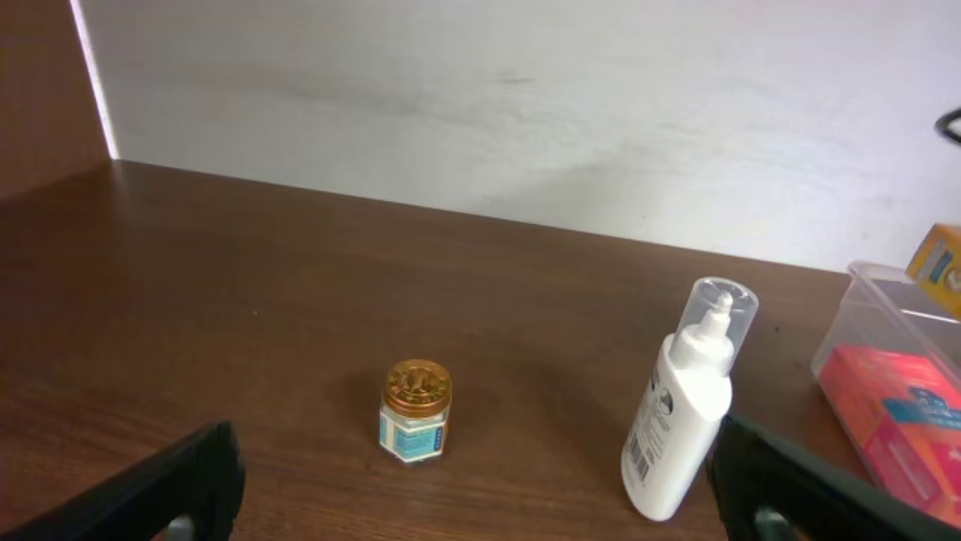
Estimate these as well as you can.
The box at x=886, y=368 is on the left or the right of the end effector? right
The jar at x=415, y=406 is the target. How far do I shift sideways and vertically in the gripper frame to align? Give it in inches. left: 1.4, then down: 4.4
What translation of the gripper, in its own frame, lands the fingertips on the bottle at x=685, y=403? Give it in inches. right: 3.8, then down: 3.4, then forward: 4.3
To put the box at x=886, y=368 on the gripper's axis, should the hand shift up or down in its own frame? down
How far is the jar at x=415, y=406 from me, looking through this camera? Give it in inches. 10.5
